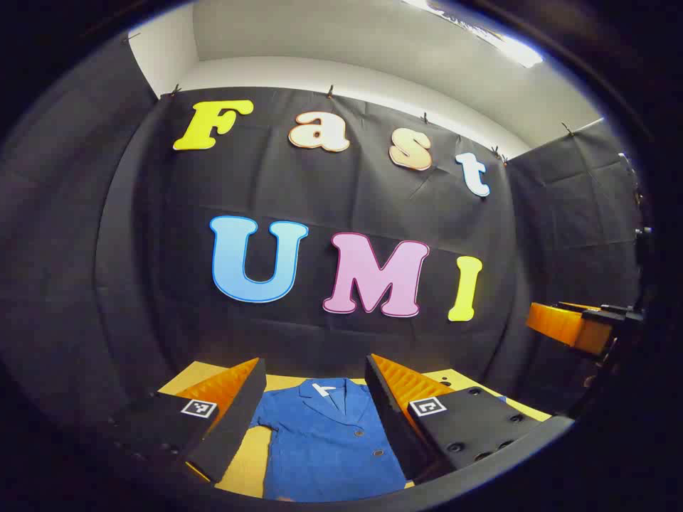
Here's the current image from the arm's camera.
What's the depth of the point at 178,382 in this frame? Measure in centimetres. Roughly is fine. 47 cm
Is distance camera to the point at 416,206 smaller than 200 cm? Yes
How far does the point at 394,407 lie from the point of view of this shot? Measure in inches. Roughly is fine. 3 in
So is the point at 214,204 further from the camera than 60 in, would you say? No
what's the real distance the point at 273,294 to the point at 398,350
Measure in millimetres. 529 mm
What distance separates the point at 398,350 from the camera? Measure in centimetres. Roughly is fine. 79 cm
